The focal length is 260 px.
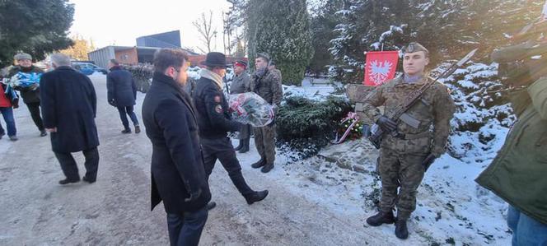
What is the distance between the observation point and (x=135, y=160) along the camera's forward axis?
4801mm

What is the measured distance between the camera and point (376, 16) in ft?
17.1

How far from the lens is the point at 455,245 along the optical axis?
8.27 ft

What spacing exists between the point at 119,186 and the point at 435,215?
4.20 m

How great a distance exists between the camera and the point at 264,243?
2.59m

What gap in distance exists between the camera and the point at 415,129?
2.45 meters

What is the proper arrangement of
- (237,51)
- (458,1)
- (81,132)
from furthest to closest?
(237,51)
(458,1)
(81,132)

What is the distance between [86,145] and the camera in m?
3.74

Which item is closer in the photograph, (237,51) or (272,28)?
(272,28)

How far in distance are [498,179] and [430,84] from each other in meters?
1.03

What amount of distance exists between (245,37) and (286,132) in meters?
10.8

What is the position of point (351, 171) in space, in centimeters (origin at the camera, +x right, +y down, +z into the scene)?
(125, 78, 415)

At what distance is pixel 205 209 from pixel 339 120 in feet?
13.2

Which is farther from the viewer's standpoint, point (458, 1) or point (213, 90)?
point (458, 1)

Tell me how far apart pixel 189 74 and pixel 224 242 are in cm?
1019

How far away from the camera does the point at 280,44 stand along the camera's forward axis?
37.9ft

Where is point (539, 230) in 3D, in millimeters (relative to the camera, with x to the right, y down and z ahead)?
(1517, 614, 1477)

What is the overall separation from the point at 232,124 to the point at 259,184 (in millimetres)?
1351

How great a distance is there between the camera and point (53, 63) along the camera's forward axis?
11.6 ft

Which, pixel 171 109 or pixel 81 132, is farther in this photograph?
pixel 81 132

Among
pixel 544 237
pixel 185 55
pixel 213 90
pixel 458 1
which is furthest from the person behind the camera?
pixel 458 1

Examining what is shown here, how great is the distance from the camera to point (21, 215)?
3.09 m

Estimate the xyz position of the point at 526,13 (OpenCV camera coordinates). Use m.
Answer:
(4.13, -1.79, 4.23)
